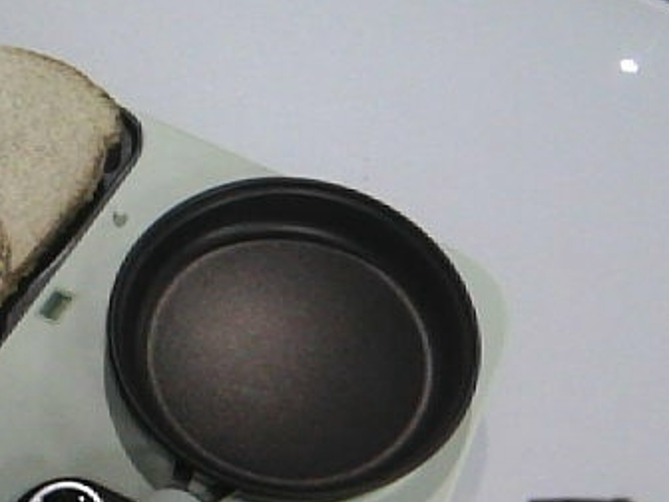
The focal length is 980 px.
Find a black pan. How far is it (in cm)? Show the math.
Pixel: (295, 331)
Edges: (168, 215), (417, 464)
Span in pixels = sqrt((417 - 168)^2 + (464 - 215)^2) = 352 px
Physical span ≈ 15.6 cm
Distance = focal length * physical span / span in pixels = 980 * 15.6 / 352 = 43.4 cm
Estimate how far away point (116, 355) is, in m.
0.41
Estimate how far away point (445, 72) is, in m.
0.62
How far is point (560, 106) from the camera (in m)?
0.62
